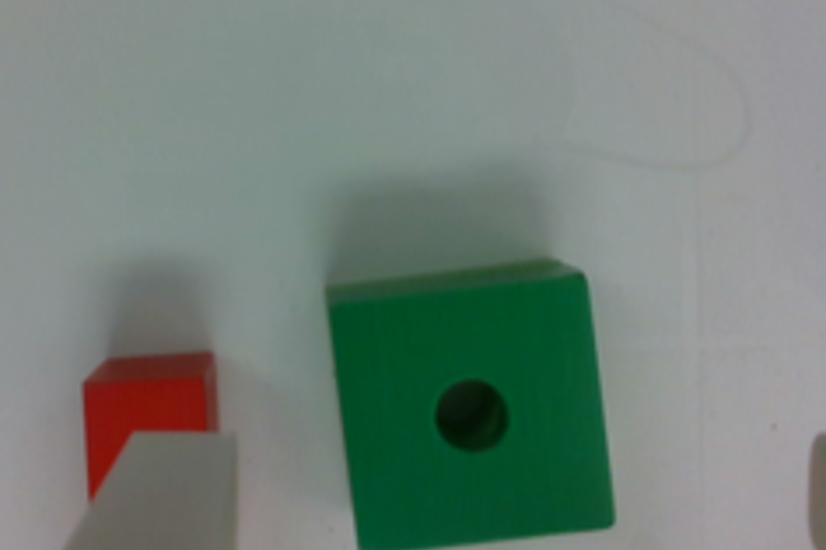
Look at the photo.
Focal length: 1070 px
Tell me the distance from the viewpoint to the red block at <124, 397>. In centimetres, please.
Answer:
24.6 cm
